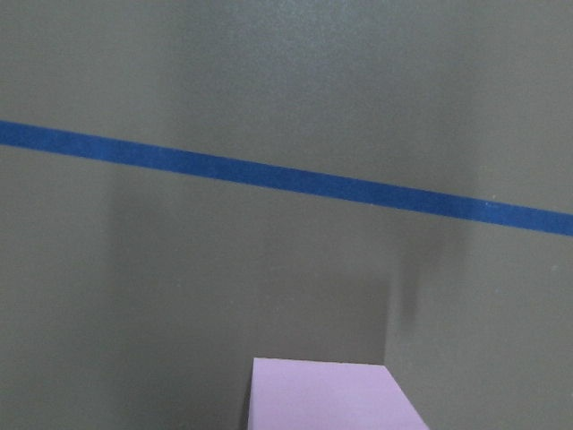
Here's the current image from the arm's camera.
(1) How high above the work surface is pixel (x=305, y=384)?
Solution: It's 0.9 inches up.
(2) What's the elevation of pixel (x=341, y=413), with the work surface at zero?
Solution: Its height is 1.7 inches.
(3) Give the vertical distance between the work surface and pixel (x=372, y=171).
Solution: Its height is 0.0 inches.
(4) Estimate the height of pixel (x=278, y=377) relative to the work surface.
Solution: It's 0.7 inches up.
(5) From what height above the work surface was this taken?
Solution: It's 7.2 inches up.
